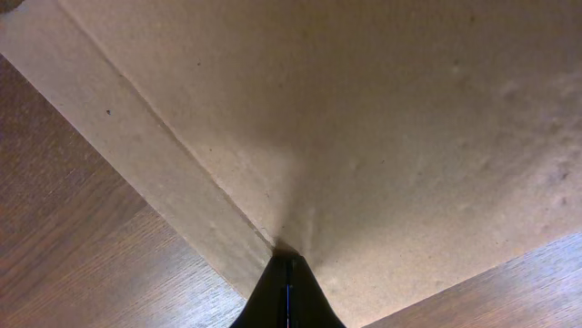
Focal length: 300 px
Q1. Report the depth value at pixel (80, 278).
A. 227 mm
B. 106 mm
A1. A

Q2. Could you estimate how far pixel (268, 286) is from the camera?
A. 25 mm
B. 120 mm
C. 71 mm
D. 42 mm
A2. C

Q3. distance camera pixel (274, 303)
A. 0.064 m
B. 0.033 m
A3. A

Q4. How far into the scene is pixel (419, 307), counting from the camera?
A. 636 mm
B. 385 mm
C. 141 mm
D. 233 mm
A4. D

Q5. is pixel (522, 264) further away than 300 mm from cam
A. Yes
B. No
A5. B

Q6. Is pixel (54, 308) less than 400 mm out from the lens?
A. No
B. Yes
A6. B

